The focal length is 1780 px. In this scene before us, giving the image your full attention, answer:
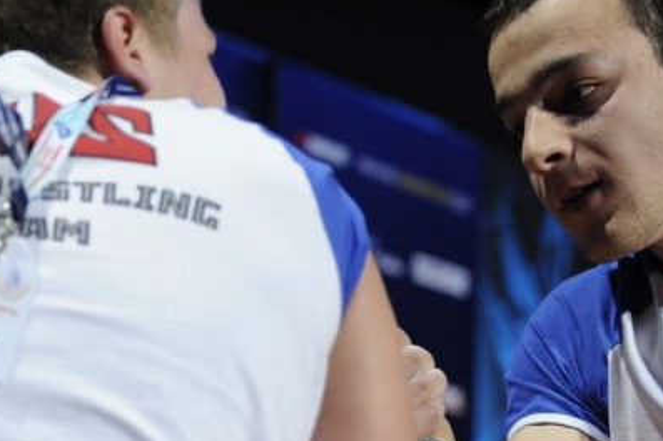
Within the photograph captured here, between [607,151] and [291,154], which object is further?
[607,151]

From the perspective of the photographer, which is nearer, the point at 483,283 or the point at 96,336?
the point at 96,336

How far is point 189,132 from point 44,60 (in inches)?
6.6

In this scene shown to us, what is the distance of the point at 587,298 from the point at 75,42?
1.13m

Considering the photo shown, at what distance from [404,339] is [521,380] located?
80cm

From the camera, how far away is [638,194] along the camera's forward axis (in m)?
2.25

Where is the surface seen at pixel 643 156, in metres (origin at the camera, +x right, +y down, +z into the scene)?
(0.40, -0.08, 2.28)

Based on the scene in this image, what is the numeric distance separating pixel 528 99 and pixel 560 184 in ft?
0.42

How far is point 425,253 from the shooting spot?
16.7 feet

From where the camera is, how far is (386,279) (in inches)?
190

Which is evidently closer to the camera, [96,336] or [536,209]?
[96,336]

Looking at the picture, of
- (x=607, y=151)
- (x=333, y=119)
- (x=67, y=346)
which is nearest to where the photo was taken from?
(x=67, y=346)

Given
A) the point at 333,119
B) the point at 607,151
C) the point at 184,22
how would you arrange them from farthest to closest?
the point at 333,119 > the point at 607,151 > the point at 184,22

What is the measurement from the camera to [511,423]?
2340mm

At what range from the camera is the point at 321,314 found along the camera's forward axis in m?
1.27

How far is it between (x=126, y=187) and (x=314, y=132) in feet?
11.9

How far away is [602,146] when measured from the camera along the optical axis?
7.43ft

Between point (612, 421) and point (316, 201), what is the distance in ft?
3.44

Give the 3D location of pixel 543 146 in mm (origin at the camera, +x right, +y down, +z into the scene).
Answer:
(269, -94, 2263)

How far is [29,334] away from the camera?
118 cm

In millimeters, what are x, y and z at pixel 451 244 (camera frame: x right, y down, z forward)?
(351, 71, 5207)

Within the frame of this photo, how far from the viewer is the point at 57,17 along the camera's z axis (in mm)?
1405

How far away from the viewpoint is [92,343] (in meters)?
1.18
